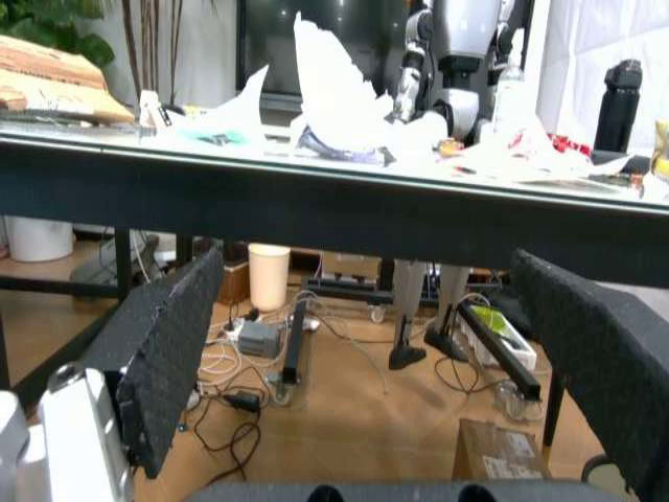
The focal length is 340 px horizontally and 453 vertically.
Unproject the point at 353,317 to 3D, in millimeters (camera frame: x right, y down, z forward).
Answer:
(127, 295, 2084)

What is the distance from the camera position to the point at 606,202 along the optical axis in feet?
0.757

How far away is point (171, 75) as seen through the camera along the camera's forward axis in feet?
7.786

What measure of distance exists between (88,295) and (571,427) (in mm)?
2321

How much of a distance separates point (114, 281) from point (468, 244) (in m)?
2.146

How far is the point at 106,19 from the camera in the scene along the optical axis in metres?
2.422

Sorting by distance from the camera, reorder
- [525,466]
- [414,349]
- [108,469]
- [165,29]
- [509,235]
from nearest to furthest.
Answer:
[108,469], [509,235], [525,466], [414,349], [165,29]

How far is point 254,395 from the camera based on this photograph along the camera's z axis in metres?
1.332

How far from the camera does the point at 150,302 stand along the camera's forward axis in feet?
0.272

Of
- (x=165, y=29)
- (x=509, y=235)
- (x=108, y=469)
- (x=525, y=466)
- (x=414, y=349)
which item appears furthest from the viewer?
(x=165, y=29)

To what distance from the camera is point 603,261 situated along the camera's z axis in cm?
24.0

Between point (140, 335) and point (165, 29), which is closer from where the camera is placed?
point (140, 335)

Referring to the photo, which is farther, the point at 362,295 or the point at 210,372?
the point at 362,295

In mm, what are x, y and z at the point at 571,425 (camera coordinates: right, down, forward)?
(977, 528, 1375)

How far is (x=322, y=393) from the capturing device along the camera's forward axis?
144.7 cm

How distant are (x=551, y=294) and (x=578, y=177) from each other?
0.213 m

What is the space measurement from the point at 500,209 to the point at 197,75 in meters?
2.781

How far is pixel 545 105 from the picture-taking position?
6.940ft

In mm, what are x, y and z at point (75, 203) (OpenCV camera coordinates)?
(-194, -28, 251)

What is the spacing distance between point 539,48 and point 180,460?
262.2 centimetres

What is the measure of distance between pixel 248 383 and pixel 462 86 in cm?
118.9

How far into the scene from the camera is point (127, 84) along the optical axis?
252.8 centimetres

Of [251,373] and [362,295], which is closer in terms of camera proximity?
[251,373]
